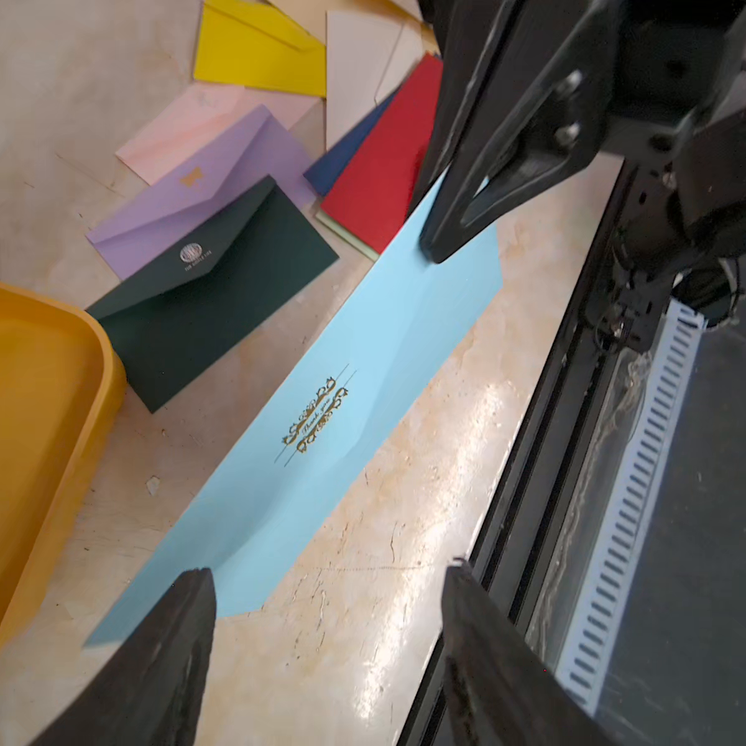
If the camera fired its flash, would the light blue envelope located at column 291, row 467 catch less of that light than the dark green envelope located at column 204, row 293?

No.

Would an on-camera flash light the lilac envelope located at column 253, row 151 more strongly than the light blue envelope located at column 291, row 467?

No.

